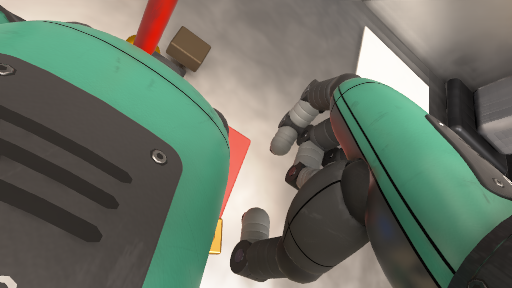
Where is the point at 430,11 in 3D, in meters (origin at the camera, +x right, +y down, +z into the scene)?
(0.448, -0.340, 0.760)

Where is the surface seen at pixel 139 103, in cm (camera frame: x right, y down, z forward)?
(-2.2, -0.8, 5.6)

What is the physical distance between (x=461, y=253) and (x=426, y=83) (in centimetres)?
92.5

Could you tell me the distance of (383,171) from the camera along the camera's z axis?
8.6 cm

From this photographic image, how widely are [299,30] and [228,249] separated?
0.448 meters

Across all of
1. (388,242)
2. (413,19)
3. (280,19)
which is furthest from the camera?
(413,19)

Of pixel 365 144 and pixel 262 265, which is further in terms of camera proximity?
pixel 262 265

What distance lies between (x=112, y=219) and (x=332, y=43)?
0.687 m

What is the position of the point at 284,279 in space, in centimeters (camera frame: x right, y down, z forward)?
(4.0, 18.9, 41.2)

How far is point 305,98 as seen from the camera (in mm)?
181

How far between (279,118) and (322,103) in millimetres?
344

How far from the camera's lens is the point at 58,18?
35.6 cm

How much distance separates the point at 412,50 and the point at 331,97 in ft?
2.882

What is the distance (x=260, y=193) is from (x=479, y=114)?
74.9 centimetres

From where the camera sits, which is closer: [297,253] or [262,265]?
[297,253]

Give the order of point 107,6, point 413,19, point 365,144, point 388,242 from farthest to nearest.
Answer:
point 413,19
point 107,6
point 365,144
point 388,242

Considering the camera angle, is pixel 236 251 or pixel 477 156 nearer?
pixel 477 156

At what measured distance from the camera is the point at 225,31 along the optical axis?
0.495 meters

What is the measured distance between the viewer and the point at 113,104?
51 mm

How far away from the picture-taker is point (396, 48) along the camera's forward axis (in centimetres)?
81.6

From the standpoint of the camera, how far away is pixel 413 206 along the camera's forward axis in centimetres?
7.5

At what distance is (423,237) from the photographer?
0.070 m

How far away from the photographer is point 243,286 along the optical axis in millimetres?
378
